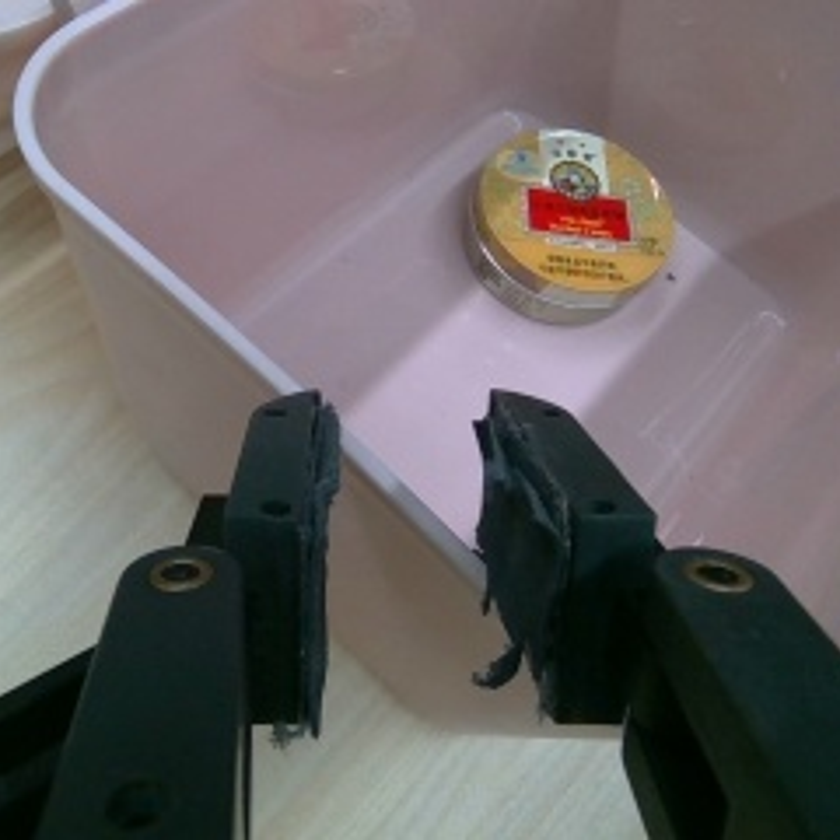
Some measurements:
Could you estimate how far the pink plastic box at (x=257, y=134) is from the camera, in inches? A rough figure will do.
8 inches
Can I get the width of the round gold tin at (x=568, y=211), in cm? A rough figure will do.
7 centimeters
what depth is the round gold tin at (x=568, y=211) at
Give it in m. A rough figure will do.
0.26 meters
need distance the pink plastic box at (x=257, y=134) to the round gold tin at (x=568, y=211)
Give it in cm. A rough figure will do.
12 centimeters
